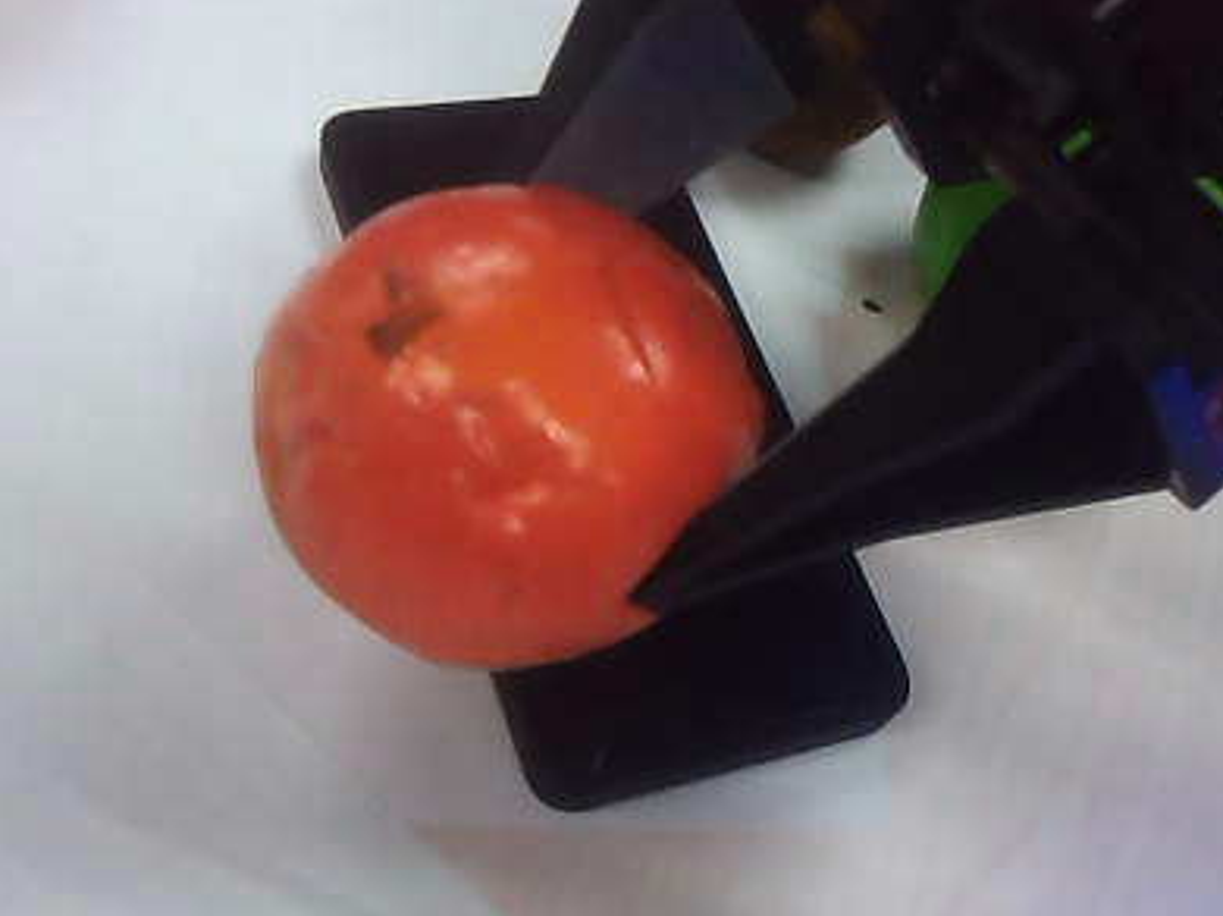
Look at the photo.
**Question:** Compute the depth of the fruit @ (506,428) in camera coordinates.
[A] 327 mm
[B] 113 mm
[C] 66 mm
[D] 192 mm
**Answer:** D

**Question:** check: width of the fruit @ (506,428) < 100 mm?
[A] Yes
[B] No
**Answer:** A

